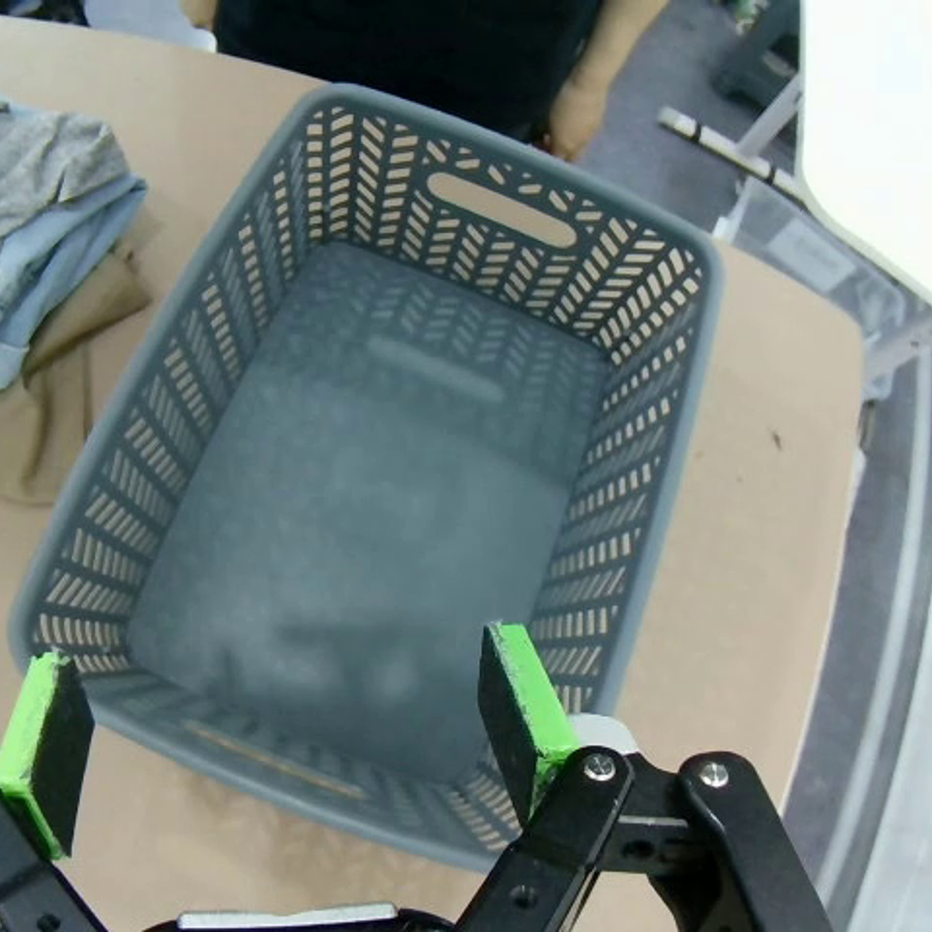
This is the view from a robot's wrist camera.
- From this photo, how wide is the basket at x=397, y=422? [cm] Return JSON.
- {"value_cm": 23.1}
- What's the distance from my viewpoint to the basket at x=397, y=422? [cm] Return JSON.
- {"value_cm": 40.9}
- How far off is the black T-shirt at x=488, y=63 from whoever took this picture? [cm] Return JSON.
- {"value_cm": 53.4}
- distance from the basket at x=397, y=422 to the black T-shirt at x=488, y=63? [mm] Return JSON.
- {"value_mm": 360}
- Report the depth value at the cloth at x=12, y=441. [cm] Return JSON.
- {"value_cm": 35.8}
